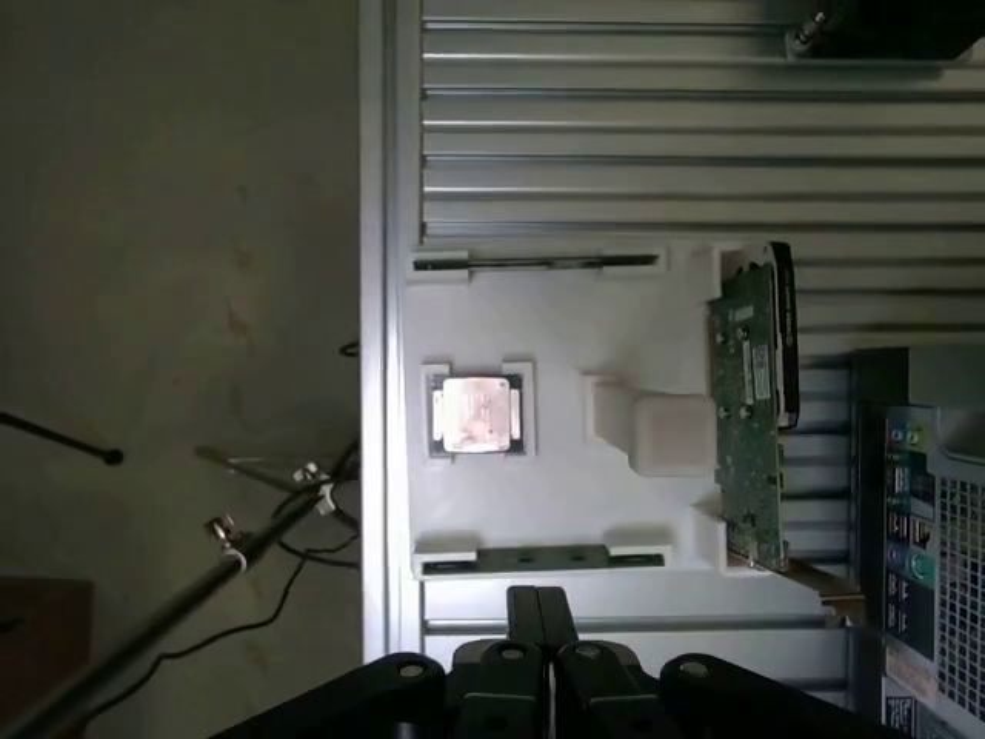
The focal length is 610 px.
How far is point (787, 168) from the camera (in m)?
0.364
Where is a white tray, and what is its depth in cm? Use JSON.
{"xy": [616, 331], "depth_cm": 35.4}
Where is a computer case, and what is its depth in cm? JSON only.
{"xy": [924, 616], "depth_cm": 31.8}
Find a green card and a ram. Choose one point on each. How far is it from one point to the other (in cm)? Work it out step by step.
Green card: pixel (748, 445), depth ≈ 30.3 cm
Ram: pixel (524, 556), depth ≈ 34.5 cm
Difference across the image ≈ 13.0 cm
Depth difference = 34.5 - 30.3 = 4.2 cm
Straight-line distance = sqrt(difference across the image^2 + depth difference^2) = sqrt(13.0^2 + 4.2^2) = 13.7 cm
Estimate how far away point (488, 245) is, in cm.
34.2
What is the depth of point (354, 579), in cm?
120.9
